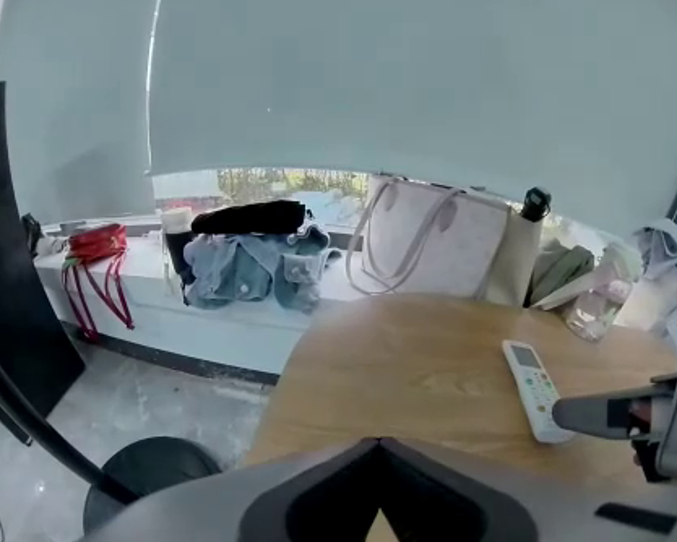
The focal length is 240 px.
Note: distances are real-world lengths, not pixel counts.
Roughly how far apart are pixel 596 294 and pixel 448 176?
16.95 inches

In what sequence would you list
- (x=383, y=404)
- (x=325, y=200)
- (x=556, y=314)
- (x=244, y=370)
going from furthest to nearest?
1. (x=325, y=200)
2. (x=244, y=370)
3. (x=556, y=314)
4. (x=383, y=404)

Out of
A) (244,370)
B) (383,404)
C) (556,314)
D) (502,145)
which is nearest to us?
(383,404)

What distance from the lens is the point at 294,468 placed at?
2.72 inches

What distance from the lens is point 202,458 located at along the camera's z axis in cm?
48.3

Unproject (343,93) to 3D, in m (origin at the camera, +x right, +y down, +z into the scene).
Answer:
(0.001, -0.422, 0.536)

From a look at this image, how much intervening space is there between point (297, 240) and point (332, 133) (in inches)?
10.73

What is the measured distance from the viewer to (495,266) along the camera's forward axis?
0.41 m

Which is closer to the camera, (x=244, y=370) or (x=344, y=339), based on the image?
(x=344, y=339)

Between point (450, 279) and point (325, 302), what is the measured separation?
0.837ft

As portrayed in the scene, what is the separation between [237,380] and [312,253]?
1.605ft

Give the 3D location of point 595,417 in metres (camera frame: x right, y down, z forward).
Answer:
(0.183, 0.098, 0.097)

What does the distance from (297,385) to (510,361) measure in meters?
0.25

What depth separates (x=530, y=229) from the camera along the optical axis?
337mm

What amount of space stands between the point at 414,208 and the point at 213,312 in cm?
52.8

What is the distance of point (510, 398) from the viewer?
20.4cm

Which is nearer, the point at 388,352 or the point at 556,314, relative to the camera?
the point at 388,352

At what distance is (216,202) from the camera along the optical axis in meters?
1.04

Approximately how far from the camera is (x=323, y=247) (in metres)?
0.57

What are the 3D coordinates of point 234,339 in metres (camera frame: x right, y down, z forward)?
(-0.287, 0.179, 0.635)

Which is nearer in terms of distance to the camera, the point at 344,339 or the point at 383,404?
the point at 383,404

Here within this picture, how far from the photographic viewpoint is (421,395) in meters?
0.22

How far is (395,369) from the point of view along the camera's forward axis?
251 mm
